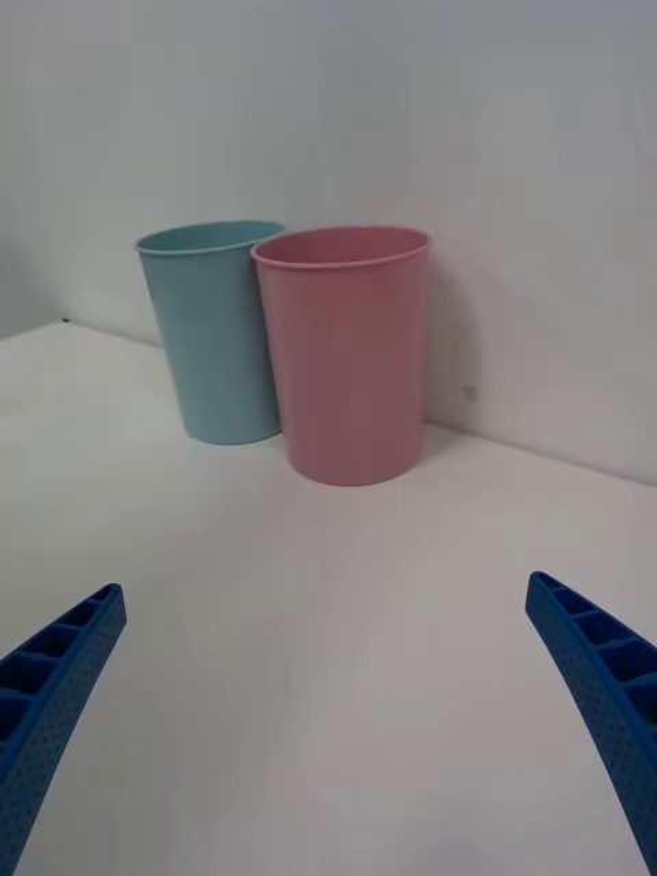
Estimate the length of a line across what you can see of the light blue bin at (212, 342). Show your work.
Real span ≈ 26.2 cm
Edges: (210, 223), (210, 442)
Apparent span = 442 - 223 = 219 px
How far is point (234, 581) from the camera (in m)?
0.439
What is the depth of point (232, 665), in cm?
37.0
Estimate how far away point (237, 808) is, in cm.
29.2
